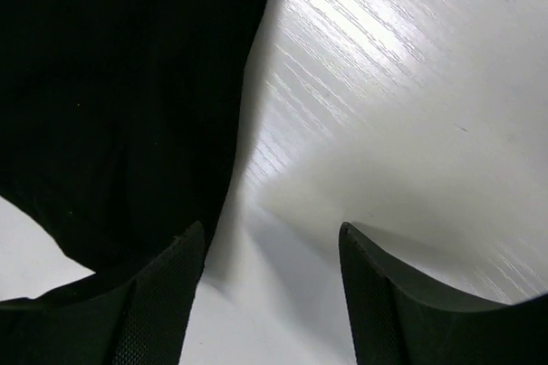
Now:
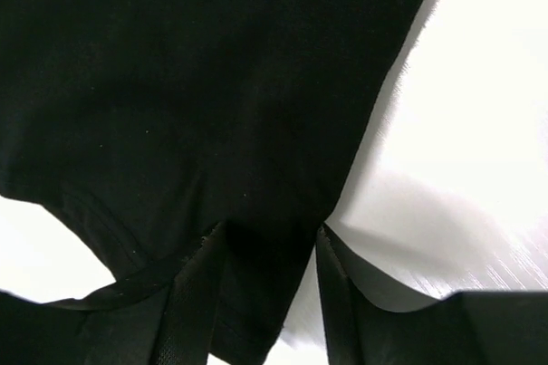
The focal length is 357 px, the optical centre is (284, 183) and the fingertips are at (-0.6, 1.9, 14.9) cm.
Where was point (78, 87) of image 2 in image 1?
[14, 71]
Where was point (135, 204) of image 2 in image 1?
[76, 173]
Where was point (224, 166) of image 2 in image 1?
[144, 125]
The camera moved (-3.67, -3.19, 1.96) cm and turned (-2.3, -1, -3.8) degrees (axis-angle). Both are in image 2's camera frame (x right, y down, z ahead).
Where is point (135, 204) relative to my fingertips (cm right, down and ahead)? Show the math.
Same point in image 1: (76, 173)
Lens distortion: small
With the camera's turn undone = (76, 173) rotated by (2.3, 1, 3.8) degrees = (85, 145)
Disparity in y = 145 − 204 = -59 px
Pixels from centre = 145 − 183 = -38 px
Depth = (focal length × move down − pixels from centre × move ahead) ÷ disparity = (357 × (-3.19) − (-38) × 1.96) ÷ (-59) = (-1138.83 − (-74.48)) ÷ (-59) = -1064.35 ÷ (-59) = 18.0 cm
Right of the camera = (x − centre x) × depth ÷ focal length = (135 − 284) × 18.0 ÷ 357 = -7.5 cm
Down from the camera = (y − centre y) × depth ÷ focal length = (204 − 183) × 18.0 ÷ 357 = 1.1 cm
From the fingertips = (right, down, depth) − fingertips = (-7.5, 1.1, 18.0) − (-0.6, 1.9, 14.9) = (-6.9, -0.8, 3.1) cm
Between the fingers? no
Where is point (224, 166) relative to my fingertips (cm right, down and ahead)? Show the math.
Same point in image 1: (144, 125)
Lens distortion: small
With the camera's turn undone = (144, 125) rotated by (2.3, 1, 3.8) degrees = (155, 102)
Disparity in x = 155 − 224 = -69 px
Pixels from centre = 155 − 284 = -129 px
Depth = (focal length × move right − pixels from centre × move ahead) ÷ disparity = (357 × (-3.67) − (-129) × 1.96) ÷ (-69) = (-1310.19 − (-252.84)) ÷ (-69) = -1057.35 ÷ (-69) = 15.3 cm
Right of the camera = (x − centre x) × depth ÷ focal length = (224 − 284) × 15.3 ÷ 357 = -2.6 cm
Down from the camera = (y − centre y) × depth ÷ focal length = (166 − 183) × 15.3 ÷ 357 = -0.7 cm
From the fingertips = (right, down, depth) − fingertips = (-2.6, -0.7, 15.3) − (-0.6, 1.9, 14.9) = (-2.0, -2.6, 0.4) cm
Between the fingers? no
